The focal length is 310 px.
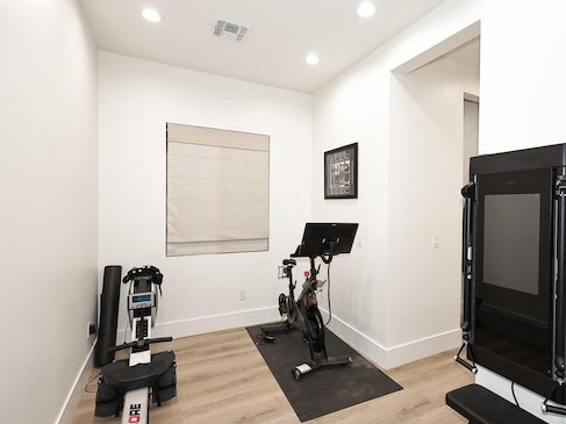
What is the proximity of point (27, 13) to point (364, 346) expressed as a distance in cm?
343

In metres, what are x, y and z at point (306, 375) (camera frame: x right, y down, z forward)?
(0.22, 1.45, 2.71)

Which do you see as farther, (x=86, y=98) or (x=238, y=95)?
(x=238, y=95)

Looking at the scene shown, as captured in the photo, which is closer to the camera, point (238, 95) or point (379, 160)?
point (379, 160)

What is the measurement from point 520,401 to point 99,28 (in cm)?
426

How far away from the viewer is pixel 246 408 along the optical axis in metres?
2.32

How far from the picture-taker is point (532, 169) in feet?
4.91

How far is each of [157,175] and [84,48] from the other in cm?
131

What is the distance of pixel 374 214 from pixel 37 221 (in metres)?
2.50

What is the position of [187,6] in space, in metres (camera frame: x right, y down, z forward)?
(-0.72, -1.60, 2.51)

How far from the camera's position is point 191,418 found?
2250 mm

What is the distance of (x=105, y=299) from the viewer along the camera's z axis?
3.16 m

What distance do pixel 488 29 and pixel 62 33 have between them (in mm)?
2727

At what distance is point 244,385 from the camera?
2.62m

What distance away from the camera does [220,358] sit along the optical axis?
10.2 feet

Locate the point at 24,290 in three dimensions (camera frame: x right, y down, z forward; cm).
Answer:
(-119, 37, 160)

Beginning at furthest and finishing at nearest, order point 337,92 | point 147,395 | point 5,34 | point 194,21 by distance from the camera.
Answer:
point 337,92, point 194,21, point 147,395, point 5,34

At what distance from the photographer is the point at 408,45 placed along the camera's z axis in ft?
8.30

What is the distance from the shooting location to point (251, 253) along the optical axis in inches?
157

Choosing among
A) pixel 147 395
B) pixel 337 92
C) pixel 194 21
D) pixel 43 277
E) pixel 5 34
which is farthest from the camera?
pixel 337 92

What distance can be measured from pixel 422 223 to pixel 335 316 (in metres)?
1.56

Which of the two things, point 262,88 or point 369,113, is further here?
point 262,88

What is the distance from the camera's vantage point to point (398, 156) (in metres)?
2.82
